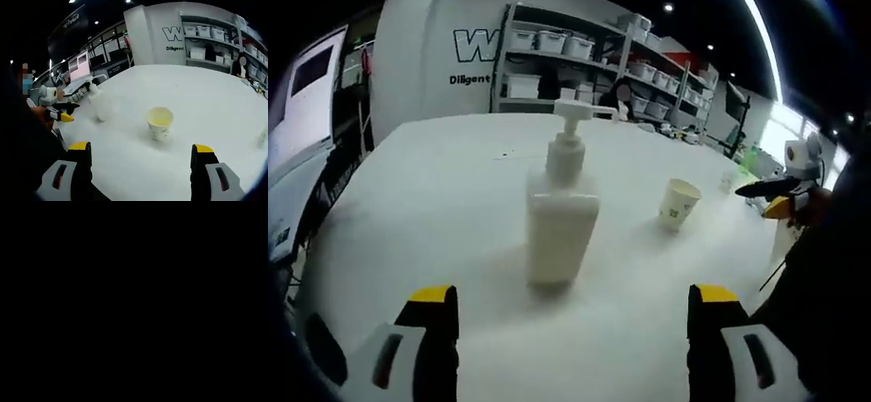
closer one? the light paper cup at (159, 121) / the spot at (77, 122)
Closer: the light paper cup at (159, 121)
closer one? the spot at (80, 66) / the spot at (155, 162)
Closer: the spot at (155, 162)
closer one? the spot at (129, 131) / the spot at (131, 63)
Closer: the spot at (129, 131)
